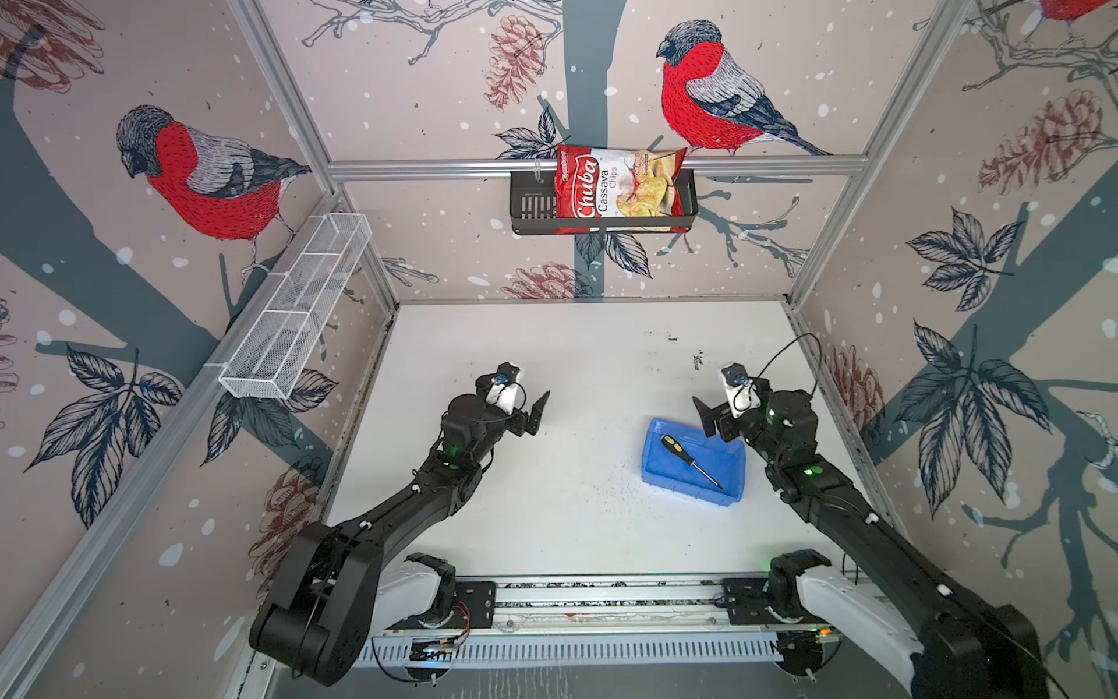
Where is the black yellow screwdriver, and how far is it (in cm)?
(674, 445), 91.9 cm
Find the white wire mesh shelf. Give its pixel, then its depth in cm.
(289, 326), 76.3 cm
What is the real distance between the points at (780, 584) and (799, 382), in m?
0.537
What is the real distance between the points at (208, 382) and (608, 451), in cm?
72.0
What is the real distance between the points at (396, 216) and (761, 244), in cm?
96.0
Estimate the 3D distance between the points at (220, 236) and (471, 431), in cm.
52.0
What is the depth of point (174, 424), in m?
0.579
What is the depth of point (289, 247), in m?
0.838
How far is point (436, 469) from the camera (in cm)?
64.7
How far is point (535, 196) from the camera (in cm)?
96.1
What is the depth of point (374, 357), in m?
1.177
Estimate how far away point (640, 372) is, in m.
1.077
